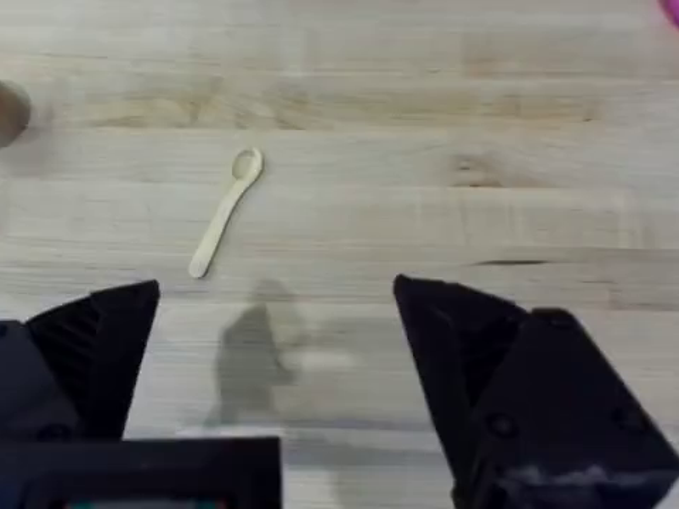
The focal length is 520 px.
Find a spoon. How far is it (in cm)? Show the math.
Pixel: (248, 161)
Edges: (192, 276), (256, 149)
Size in the image = sqrt((256 - 192)^2 + (276 - 149)^2) = 142 px
Actual size ≈ 11.1 cm
Depth = focal length * actual size / size in the image = 520 * 11.1 / 142 = 40.6 cm
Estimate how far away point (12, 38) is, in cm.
43.8
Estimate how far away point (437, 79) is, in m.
0.413
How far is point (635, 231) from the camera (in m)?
0.382
